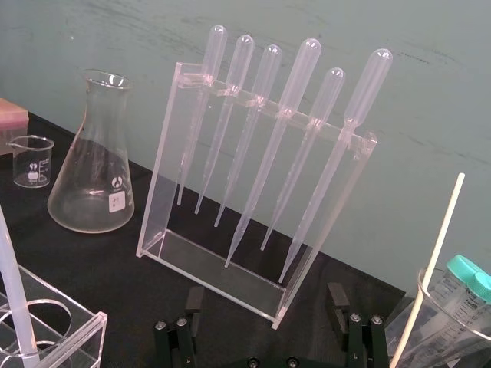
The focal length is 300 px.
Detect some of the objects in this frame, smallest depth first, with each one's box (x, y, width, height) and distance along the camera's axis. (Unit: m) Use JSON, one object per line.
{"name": "translucent plastic tube", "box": [344, 48, 49, 79], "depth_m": 0.193}
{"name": "plastic transfer pipette", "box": [279, 49, 113, 234], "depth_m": 0.194}
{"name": "plastic transfer pipette", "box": [225, 38, 96, 229], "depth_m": 0.197}
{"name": "plastic transfer pipette", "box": [261, 67, 83, 183], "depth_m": 0.203}
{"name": "plastic transfer pipette", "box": [215, 44, 67, 183], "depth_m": 0.210}
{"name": "small glass beaker", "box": [387, 269, 104, 99], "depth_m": 0.216}
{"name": "plastic transfer pipette", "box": [195, 34, 59, 180], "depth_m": 0.217}
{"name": "plastic transfer pipette", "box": [177, 25, 50, 180], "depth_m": 0.224}
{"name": "translucent plastic tube", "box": [278, 127, 75, 156], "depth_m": 0.236}
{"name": "plastic tube teal cap", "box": [447, 255, 40, 29], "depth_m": 0.244}
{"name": "glass erlenmeyer flask", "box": [48, 70, 86, 163], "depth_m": 0.291}
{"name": "small glass beaker", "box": [8, 135, 46, 53], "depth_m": 0.326}
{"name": "pink lidded plastic box", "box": [0, 98, 28, 57], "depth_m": 0.367}
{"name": "clear acrylic pipette rack", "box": [137, 30, 240, 299], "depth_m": 0.688}

